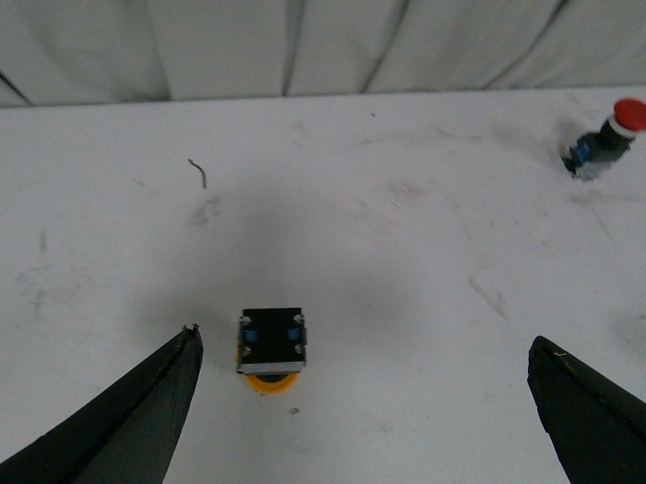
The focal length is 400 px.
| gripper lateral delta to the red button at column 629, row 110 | Right by 0.26 metres. |
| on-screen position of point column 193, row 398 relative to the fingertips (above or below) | Below. |
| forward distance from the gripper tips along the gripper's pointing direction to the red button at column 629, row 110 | 0.28 metres. |
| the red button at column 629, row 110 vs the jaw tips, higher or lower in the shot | Higher. |
